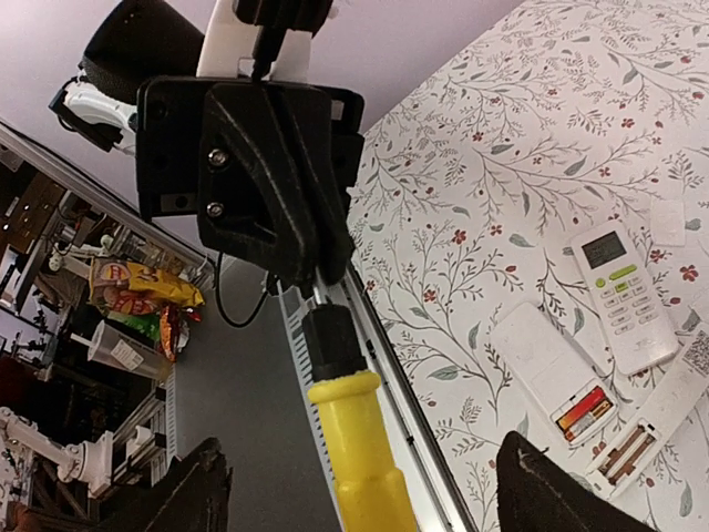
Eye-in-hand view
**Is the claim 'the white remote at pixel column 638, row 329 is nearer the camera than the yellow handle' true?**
No

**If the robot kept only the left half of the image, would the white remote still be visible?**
No

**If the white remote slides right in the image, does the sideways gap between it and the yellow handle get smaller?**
No

